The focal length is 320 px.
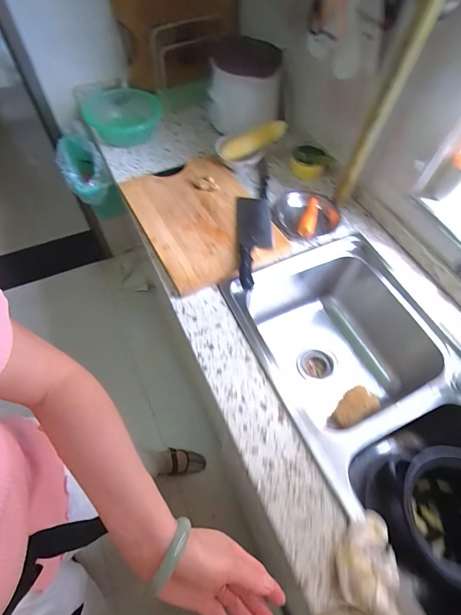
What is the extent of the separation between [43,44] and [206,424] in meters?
1.510

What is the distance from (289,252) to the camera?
0.764 metres

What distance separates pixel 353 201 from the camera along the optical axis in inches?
33.04

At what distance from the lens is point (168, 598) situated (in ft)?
0.977

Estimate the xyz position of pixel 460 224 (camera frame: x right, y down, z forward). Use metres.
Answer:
(0.548, -0.199, 0.757)

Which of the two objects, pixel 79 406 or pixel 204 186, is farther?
pixel 204 186

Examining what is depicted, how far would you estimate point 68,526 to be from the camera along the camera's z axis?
41.2 centimetres

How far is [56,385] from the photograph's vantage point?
13.64 inches

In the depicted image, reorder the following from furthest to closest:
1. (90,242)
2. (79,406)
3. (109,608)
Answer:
(90,242), (109,608), (79,406)

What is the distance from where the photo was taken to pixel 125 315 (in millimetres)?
1530

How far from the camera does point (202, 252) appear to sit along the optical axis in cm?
74.2

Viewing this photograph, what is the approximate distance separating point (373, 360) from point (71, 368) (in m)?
0.725

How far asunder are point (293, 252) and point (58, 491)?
2.107ft

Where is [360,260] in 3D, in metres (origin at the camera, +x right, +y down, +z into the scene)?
(0.323, -0.116, 0.785)

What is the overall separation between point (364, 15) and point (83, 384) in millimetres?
860

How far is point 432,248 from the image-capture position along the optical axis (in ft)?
2.412

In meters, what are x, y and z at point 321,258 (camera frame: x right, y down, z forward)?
(0.225, -0.121, 0.782)

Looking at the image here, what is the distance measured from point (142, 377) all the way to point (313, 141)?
113.1 centimetres

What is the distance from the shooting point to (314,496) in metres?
0.512

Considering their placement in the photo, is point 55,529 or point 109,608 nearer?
point 55,529

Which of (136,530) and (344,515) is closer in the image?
(136,530)

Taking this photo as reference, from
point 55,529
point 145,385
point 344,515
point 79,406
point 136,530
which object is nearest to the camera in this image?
point 136,530

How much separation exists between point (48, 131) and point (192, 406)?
116.9cm
